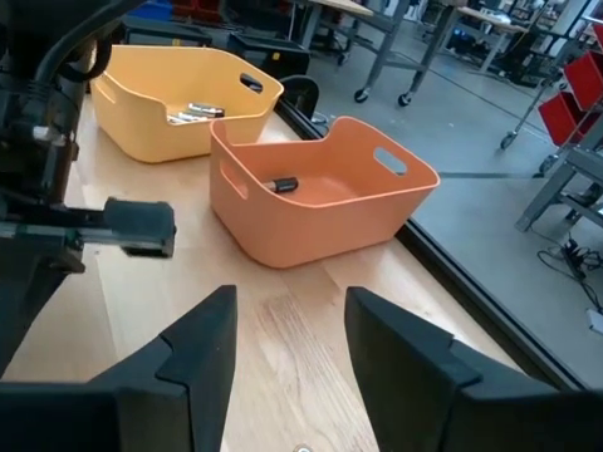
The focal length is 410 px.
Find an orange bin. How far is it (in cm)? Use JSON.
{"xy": [346, 211], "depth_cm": 32.4}
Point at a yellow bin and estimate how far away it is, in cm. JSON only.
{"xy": [158, 77], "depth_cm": 51.6}
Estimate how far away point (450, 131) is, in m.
3.635
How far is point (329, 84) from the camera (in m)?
3.663
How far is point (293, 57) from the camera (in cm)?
244.0
